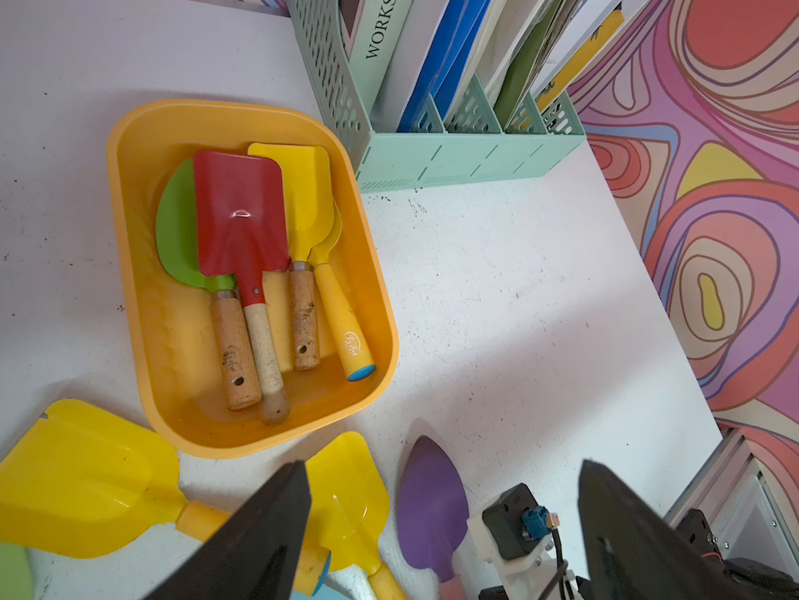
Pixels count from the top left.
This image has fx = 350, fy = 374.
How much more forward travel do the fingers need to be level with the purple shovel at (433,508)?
~13.1 centimeters
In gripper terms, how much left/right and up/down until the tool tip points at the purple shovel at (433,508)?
Left 0.6 centimeters, down 21.8 centimeters
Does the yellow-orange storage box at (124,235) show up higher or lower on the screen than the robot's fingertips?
Higher
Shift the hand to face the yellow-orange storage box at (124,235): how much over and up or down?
Left 20.0 centimeters, up 1.7 centimeters
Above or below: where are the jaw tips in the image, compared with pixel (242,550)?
Above
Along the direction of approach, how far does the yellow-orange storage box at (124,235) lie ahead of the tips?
~14.6 centimeters
